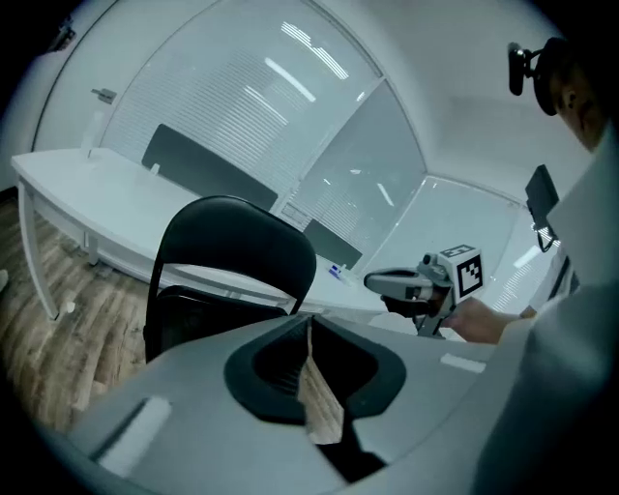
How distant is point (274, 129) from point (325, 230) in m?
0.794

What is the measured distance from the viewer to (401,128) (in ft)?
3.374

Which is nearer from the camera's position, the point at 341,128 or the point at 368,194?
the point at 341,128

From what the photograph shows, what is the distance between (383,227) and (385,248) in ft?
0.846

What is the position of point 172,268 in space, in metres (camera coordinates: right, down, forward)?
(-0.328, 0.053, 0.277)

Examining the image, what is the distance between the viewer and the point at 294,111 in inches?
26.88

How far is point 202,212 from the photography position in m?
0.264

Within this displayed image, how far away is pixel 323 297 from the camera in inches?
24.85

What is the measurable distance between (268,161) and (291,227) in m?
0.610

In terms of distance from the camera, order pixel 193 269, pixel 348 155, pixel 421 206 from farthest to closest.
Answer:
pixel 421 206, pixel 348 155, pixel 193 269

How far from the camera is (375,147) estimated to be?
102.7cm

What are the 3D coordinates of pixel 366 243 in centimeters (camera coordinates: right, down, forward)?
(62.7, -3.7, 149.4)

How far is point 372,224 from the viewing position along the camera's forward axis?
1414mm

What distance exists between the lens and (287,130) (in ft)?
2.375

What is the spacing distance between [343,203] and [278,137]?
68.8 centimetres

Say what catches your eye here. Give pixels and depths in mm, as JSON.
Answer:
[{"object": "chair", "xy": [232, 256], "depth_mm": 340}]

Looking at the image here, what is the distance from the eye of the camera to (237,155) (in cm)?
67.9

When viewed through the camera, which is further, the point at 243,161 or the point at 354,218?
the point at 354,218
